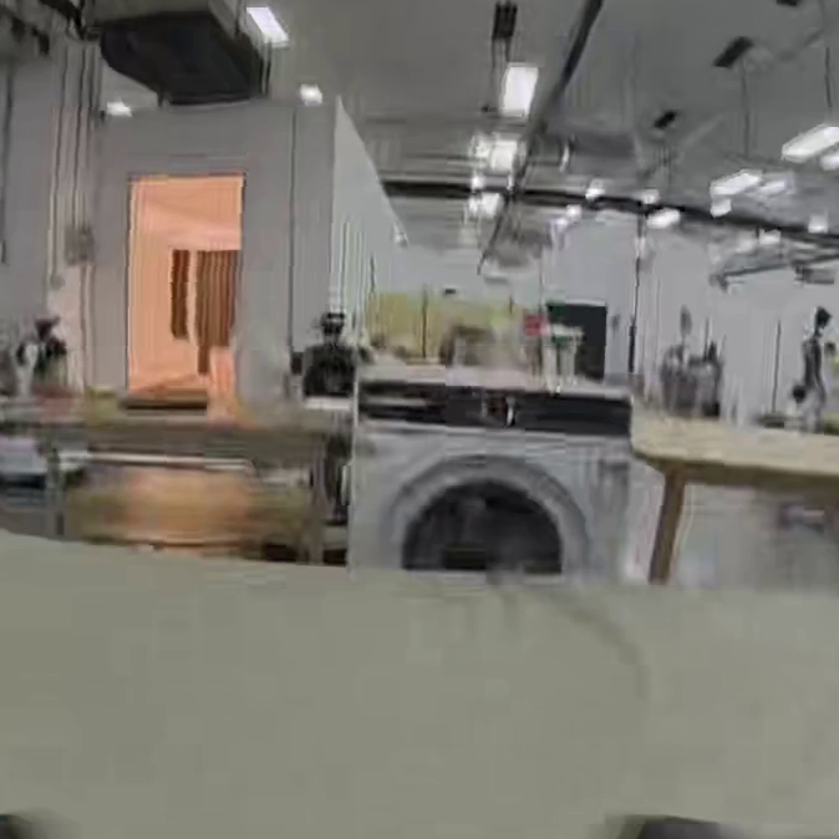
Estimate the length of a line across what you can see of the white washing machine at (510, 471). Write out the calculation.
Real size ≈ 57.7 cm
Opposite edges: (351, 465), (628, 477)
Apparent size = √((628 − 351)² + (477 − 465)²) = 277 px
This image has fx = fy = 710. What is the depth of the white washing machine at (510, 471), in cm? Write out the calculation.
Depth = focal length × real size ÷ apparent size = 710 × 57.7 ÷ 277 = 147.9 cm
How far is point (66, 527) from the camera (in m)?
1.928
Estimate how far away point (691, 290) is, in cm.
686.6
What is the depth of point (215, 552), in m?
1.663
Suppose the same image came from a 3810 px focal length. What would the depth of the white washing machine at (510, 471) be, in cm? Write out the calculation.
Depth = focal length × real size ÷ apparent size = 3810 × 57.7 ÷ 277 = 793.6 cm
